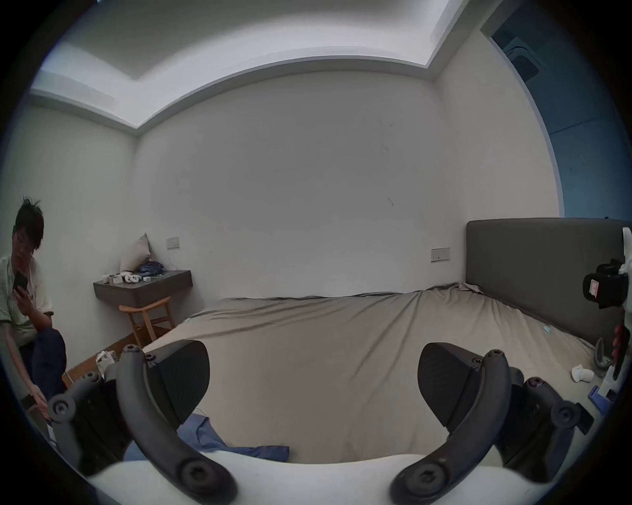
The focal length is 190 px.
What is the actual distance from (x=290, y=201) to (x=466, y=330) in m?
1.270

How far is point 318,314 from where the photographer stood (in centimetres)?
101.9

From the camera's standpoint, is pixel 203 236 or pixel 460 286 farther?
pixel 203 236

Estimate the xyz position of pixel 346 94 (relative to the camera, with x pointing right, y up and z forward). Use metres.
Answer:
(0.238, 1.246, 1.107)

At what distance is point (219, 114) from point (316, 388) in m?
1.957

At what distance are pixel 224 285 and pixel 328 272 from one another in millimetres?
816

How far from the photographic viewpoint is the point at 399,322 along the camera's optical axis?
2.720ft

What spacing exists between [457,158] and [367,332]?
1475 mm

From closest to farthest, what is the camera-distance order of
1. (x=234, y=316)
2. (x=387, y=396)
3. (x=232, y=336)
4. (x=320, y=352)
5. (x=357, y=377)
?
(x=387, y=396) < (x=357, y=377) < (x=320, y=352) < (x=232, y=336) < (x=234, y=316)

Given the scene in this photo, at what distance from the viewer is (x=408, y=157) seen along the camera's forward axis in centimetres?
114.2

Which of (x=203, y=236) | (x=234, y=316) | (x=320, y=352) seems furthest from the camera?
(x=203, y=236)

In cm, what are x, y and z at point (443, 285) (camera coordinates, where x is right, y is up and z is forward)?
(98.6, -24.9, 122.8)

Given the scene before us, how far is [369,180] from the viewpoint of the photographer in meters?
1.188

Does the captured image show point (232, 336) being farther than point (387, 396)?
Yes

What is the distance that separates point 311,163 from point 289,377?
1238 mm

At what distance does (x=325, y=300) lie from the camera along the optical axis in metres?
1.242

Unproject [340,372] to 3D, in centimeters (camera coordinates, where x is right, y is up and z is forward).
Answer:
(8.1, -40.0, 53.9)

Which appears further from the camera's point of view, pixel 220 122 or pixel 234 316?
pixel 220 122

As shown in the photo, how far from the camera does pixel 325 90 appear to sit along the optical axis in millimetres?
1113

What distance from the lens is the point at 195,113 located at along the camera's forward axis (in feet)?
3.881

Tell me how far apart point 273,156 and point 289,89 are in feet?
2.121

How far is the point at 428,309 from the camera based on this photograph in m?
0.912

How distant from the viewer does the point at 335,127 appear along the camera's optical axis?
1155 mm
